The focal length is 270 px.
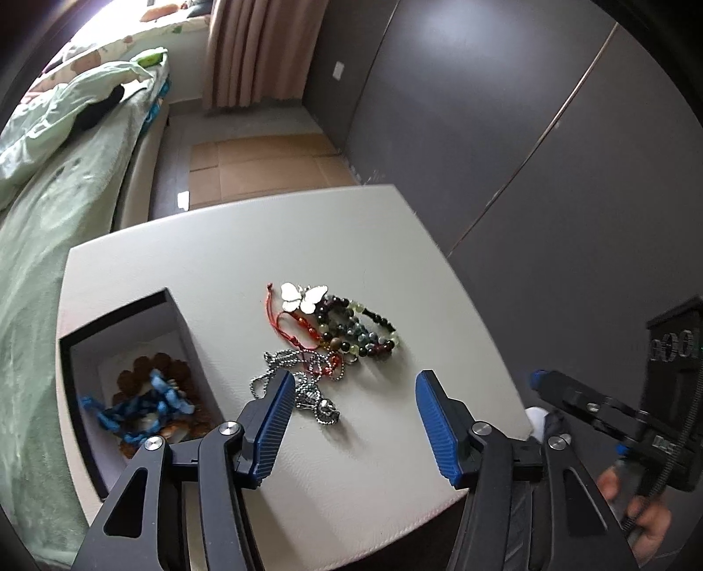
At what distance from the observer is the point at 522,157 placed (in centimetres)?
43.0

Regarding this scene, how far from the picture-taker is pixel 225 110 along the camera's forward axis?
1.119m

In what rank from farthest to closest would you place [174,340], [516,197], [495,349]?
[516,197] → [495,349] → [174,340]

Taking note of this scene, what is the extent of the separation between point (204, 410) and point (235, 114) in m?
1.583

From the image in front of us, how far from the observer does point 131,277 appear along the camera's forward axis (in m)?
0.189

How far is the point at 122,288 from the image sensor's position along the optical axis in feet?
0.594

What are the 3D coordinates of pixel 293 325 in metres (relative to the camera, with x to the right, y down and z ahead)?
(-0.049, 0.017, 0.217)

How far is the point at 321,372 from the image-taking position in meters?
0.203

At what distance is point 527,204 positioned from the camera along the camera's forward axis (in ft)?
1.524

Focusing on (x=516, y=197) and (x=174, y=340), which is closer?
(x=174, y=340)

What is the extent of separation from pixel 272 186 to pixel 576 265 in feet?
3.153

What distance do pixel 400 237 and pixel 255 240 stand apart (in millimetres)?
157

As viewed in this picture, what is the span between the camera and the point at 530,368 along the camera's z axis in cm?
54.6

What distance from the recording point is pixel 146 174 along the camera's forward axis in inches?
22.65

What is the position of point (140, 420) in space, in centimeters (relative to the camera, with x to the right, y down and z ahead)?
(-14.7, 8.0, 13.1)

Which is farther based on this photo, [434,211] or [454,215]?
[434,211]

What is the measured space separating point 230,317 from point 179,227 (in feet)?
0.399

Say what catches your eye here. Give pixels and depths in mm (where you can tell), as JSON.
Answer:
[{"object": "open black box", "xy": [132, 316], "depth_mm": 137}, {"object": "blue braided bracelet", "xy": [145, 402]}, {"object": "red cord bracelet", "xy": [299, 325]}, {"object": "pink curtain", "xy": [259, 53]}, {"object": "dark wall panel", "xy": [505, 132], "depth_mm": 439}, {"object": "white butterfly ornament", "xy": [303, 297], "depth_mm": 222}]
